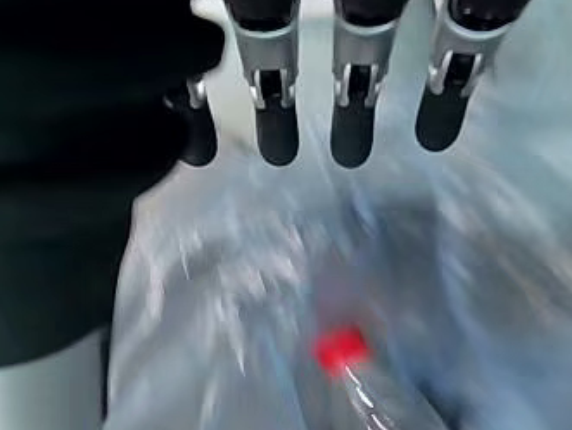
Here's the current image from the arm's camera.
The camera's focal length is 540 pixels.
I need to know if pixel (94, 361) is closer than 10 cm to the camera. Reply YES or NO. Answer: YES
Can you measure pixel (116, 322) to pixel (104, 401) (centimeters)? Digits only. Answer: 14.6
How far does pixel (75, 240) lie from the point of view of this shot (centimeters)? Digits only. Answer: 6.1
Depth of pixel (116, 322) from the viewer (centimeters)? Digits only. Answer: 22.7
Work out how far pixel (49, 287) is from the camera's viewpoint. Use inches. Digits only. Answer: 2.5
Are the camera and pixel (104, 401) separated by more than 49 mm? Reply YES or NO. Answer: YES
